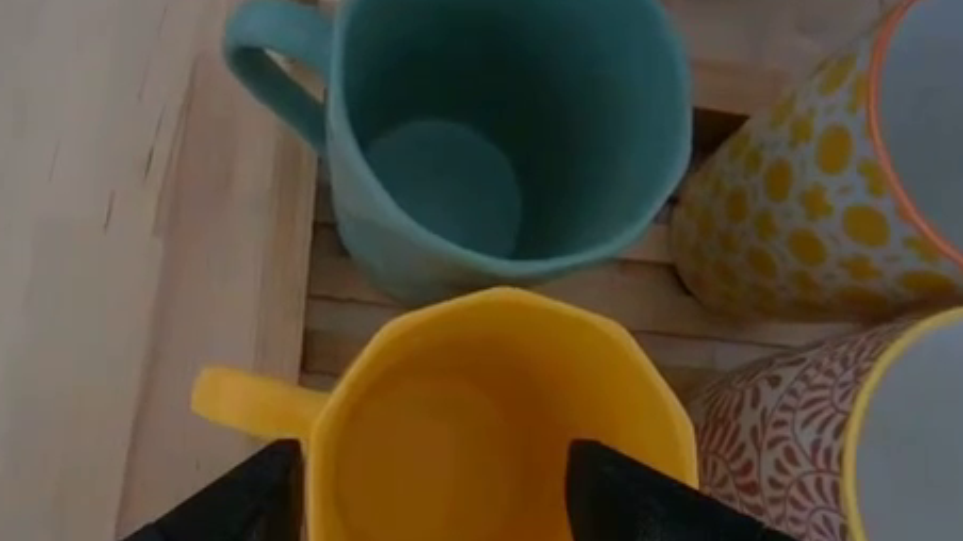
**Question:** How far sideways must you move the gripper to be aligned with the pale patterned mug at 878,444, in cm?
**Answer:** right by 10.5 cm

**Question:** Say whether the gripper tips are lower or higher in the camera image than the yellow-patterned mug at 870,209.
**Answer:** lower

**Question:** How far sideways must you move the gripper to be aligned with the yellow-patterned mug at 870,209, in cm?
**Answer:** right by 11.0 cm

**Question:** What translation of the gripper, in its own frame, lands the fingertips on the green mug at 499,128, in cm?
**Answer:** right by 3.0 cm; up by 4.9 cm; forward by 15.6 cm

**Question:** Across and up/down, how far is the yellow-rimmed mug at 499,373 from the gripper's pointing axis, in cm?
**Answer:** right by 2.5 cm; down by 2.3 cm

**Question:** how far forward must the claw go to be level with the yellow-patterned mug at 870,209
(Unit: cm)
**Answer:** about 7.5 cm

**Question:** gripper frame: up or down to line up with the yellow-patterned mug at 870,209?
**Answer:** up

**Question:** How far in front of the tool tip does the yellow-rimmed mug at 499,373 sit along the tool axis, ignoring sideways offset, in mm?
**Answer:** about 104 mm

